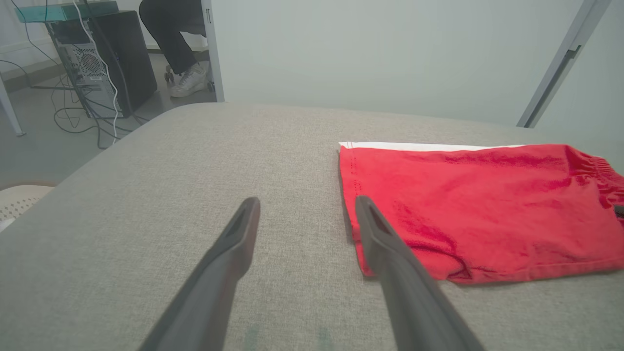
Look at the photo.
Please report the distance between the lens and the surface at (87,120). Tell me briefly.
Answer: Seen from the camera, the surface at (87,120) lies at a depth of 46.8 in.
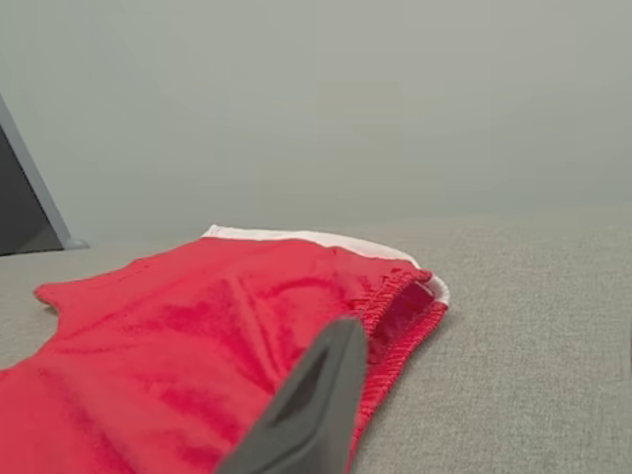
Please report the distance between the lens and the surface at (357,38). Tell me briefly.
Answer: Seen from the camera, the surface at (357,38) lies at a depth of 29.2 in.
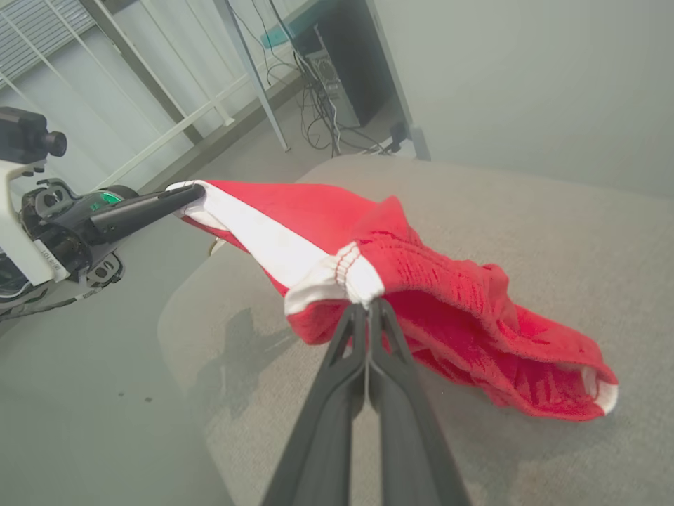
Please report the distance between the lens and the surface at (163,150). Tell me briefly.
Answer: Seen from the camera, the surface at (163,150) lies at a depth of 68.3 in.
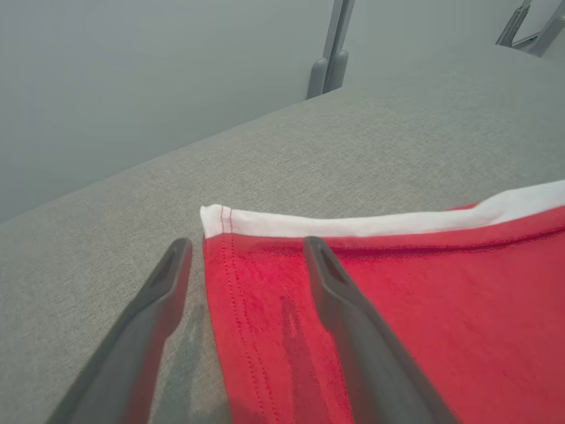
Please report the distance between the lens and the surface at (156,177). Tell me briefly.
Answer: Seen from the camera, the surface at (156,177) lies at a depth of 8.8 in.
